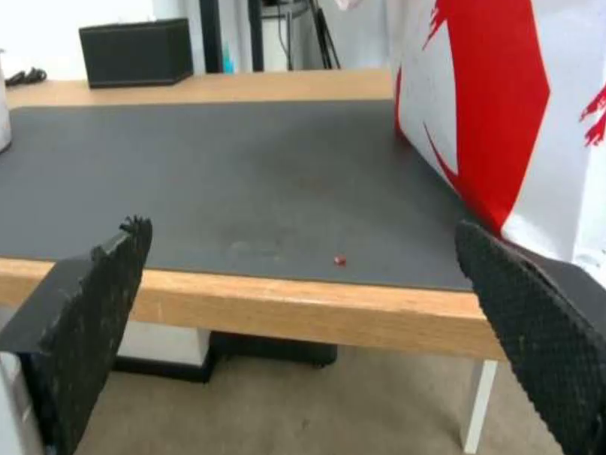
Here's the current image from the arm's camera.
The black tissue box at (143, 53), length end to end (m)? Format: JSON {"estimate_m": 0.228}
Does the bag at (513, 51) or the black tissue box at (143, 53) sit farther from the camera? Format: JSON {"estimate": "black tissue box"}
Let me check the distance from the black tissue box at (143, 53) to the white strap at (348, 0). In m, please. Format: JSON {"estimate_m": 0.611}
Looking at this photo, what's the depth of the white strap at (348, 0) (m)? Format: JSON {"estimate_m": 0.280}
